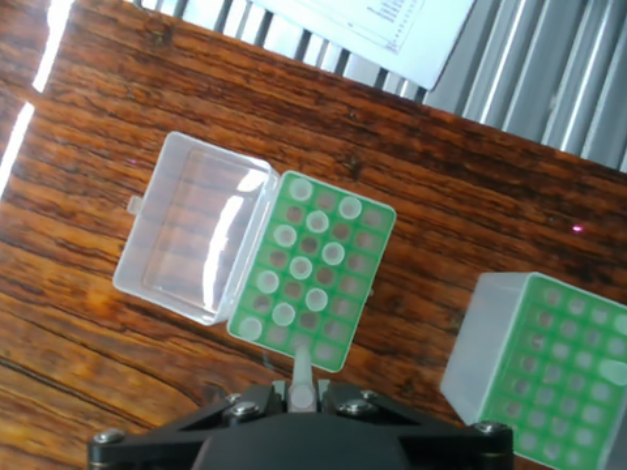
What's the z-distance of the spot at pixel x=456, y=67 from the camera, in centimeters?
56.2

please estimate depth for the spot at pixel x=315, y=274
(in centimeters)
41.4

Guess how far the spot at pixel x=520, y=31 is from the lens. (in centimeters)
56.5

Could you estimate how far the spot at pixel x=576, y=101 is from the camera, in centimeters?
56.5

distance camera the spot at pixel x=408, y=393
(in centimeters)
55.1

how far is it the spot at pixel x=315, y=274 to the spot at pixel x=456, y=67
(in centimeters)
27.4

From the camera, how far is the spot at pixel x=450, y=281, in centimeters?
55.5

Estimate how far from the lens the spot at pixel x=81, y=209 is. (in centimeters)
55.1

